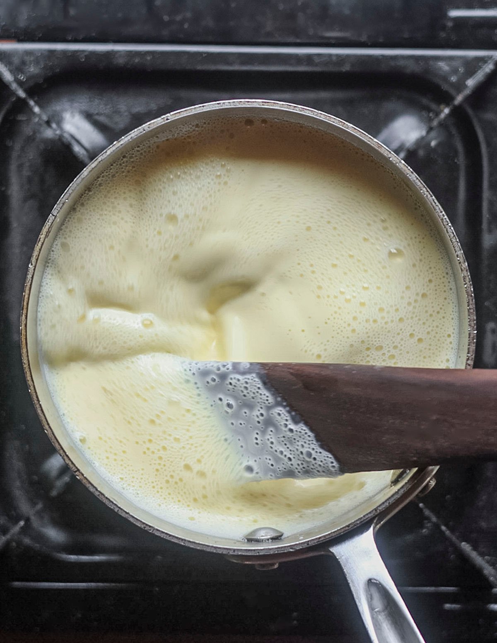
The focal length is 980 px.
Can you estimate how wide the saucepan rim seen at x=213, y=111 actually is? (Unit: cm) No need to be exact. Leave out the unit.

19

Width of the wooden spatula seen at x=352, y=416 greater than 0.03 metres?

Yes.

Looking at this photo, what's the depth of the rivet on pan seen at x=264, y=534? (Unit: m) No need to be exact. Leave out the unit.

0.41

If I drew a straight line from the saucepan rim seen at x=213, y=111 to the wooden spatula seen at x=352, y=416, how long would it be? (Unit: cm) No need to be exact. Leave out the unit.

14

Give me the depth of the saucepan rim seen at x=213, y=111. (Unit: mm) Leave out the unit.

410

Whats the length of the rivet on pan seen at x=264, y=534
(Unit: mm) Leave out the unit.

16

